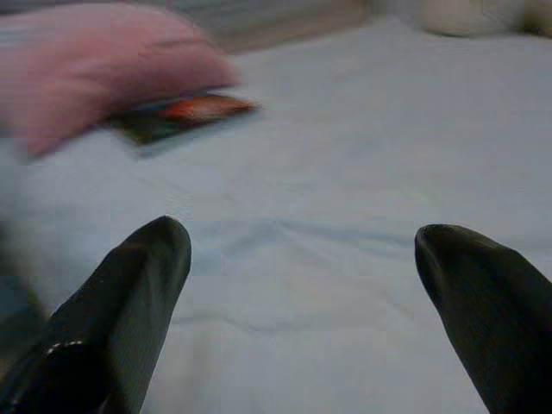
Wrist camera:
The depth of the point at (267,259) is 28 centimeters.
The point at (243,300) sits 26 centimeters from the camera.
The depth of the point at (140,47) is 54 centimeters.
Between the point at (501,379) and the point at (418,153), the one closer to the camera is the point at (501,379).
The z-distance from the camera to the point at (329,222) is 31 centimeters.
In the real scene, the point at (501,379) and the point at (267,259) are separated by 22 centimeters, point to point.
